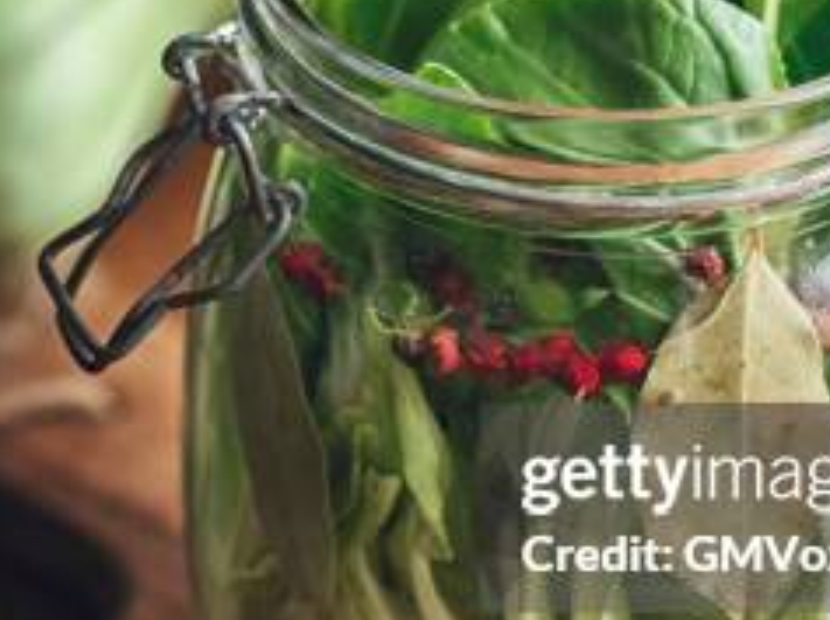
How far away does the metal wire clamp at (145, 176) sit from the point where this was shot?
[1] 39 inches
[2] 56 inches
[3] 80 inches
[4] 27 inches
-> 4
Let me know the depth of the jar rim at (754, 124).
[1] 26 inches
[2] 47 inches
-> 1
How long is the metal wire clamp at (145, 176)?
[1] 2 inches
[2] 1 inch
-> 1
